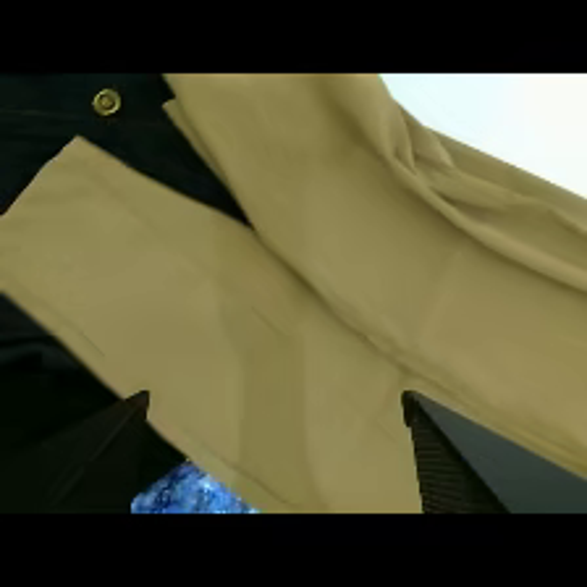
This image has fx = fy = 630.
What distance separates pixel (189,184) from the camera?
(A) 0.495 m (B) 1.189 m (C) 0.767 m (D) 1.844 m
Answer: A
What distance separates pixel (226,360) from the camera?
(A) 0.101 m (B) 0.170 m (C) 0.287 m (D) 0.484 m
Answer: D
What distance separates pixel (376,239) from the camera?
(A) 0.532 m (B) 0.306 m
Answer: A
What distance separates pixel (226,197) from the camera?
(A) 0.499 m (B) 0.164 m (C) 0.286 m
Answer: A
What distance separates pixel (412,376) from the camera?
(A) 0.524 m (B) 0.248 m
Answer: A
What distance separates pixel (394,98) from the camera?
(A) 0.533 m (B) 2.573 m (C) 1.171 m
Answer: A
